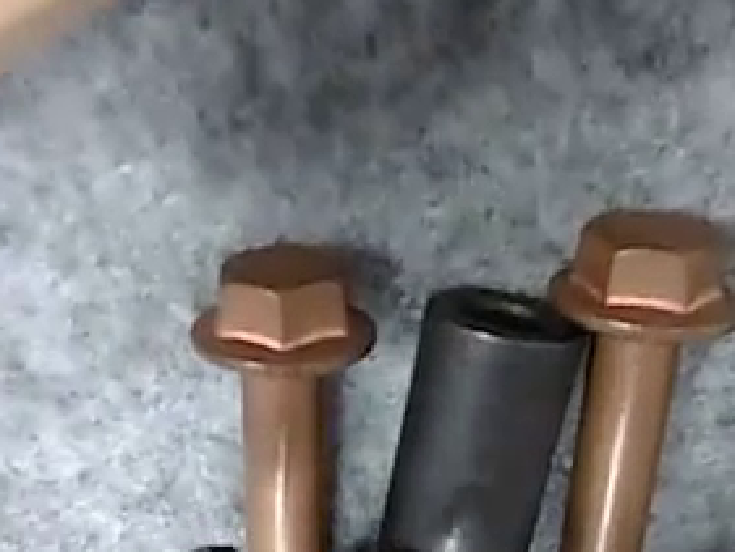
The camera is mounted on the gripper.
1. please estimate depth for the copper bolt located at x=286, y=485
The depth is 13.7 cm.
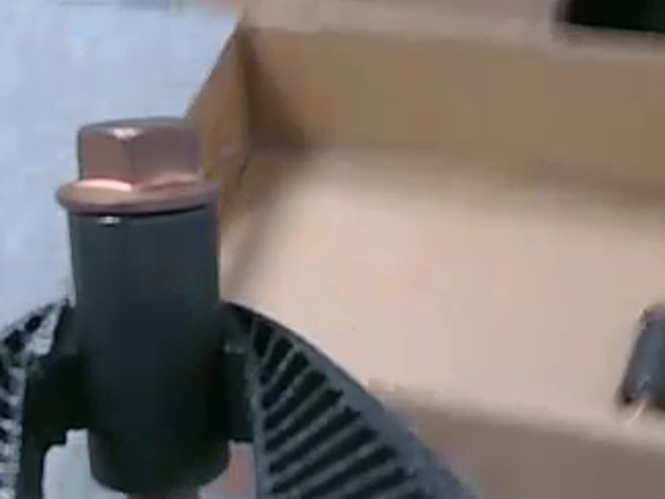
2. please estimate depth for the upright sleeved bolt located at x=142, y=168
The depth is 10.8 cm.
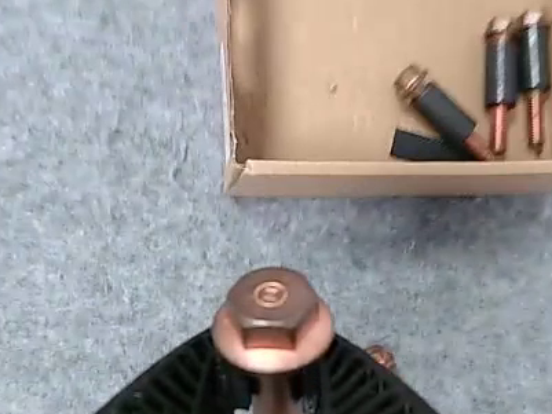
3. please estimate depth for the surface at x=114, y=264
The depth is 31.6 cm.
